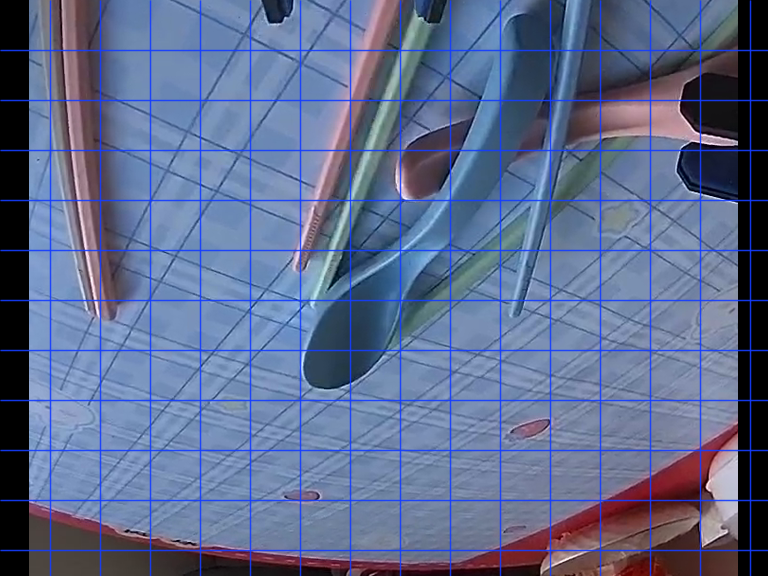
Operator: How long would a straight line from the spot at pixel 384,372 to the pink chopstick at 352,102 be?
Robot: 145 mm
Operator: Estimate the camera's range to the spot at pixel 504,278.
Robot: 219 mm
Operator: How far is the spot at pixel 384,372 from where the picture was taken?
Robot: 263 mm
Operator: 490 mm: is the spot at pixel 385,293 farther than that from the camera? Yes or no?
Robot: no
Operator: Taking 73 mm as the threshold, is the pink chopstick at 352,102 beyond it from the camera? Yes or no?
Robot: yes
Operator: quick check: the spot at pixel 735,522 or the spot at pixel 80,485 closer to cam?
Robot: the spot at pixel 80,485
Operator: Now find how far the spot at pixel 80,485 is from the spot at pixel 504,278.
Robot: 342 mm
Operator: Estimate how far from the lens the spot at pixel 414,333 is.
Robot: 241 mm
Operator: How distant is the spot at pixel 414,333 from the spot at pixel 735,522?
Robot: 432 mm
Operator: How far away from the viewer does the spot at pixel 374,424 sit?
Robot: 305 mm
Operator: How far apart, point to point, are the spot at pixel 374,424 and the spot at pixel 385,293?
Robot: 128 mm
